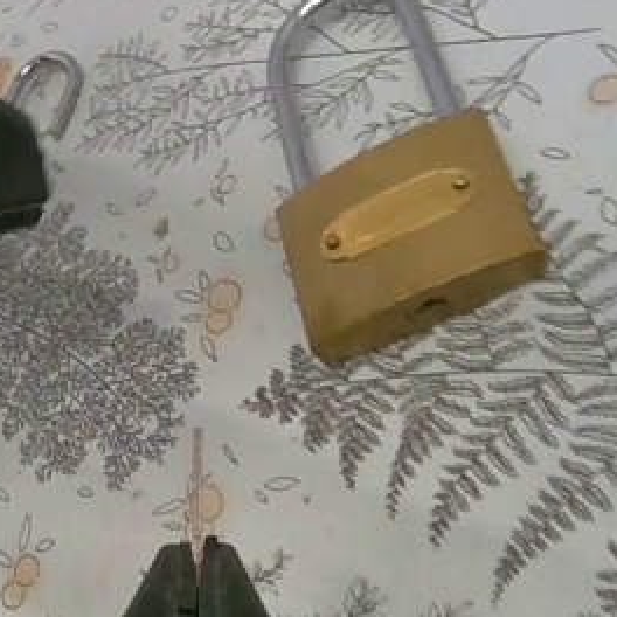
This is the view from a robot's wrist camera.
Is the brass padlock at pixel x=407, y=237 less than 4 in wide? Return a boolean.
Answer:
True
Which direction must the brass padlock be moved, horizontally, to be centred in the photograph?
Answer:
Left.
